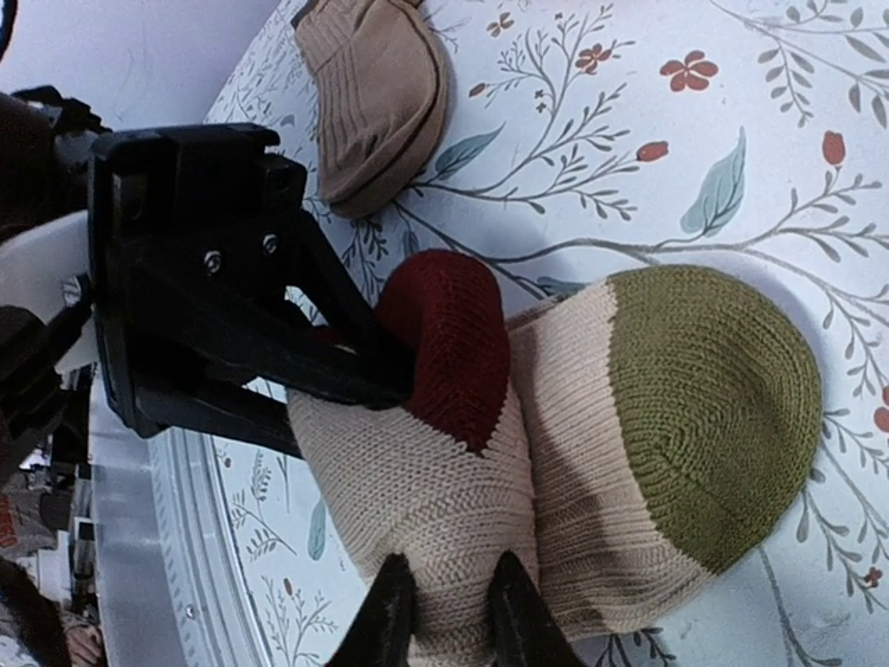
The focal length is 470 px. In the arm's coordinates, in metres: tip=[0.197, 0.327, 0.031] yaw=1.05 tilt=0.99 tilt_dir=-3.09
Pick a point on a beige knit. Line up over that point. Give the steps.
Beige knit: at (613, 573)
Spot straight below the gripper: (519, 556)
Offset right in the image ≈ 0.031 m
Offset up in the image ≈ 0.000 m
Image right, in the arm's axes = (cos(yaw), sin(yaw)) = (cos(1.05), sin(1.05)) = (0.498, 0.867)
Image up, in the arm's axes = (-sin(yaw), cos(yaw)) = (-0.867, 0.498)
Move = offset right · image right + offset up · image up = 0.031 · (0.498, 0.867) + 0.000 · (-0.867, 0.498) = (0.015, 0.027) m
Target = tip + move = (0.197, 0.327) + (0.015, 0.027) = (0.212, 0.354) m
Distance to move = √(0.015² + 0.027²) = 0.031 m
Lined up to begin with (within 0.02 m)? 0.031 ≥ 0.02, so no
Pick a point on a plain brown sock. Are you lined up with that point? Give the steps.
Plain brown sock: at (378, 66)
Spot straight below the gripper: (519, 556)
Offset right in the image ≈ -0.058 m
Offset up in the image ≈ 0.218 m
Image right, in the arm's axes = (cos(yaw), sin(yaw)) = (cos(1.05), sin(1.05)) = (0.498, 0.867)
Image up, in the arm's axes = (-sin(yaw), cos(yaw)) = (-0.867, 0.498)
Move = offset right · image right + offset up · image up = -0.058 · (0.498, 0.867) + 0.218 · (-0.867, 0.498) = (-0.218, 0.058) m
Target = tip + move = (0.197, 0.327) + (-0.218, 0.058) = (-0.021, 0.385) m
Distance to move = √((-0.218)² + 0.058²) = 0.226 m
Lined up (within 0.02 m)? 0.226 ≥ 0.02, so no
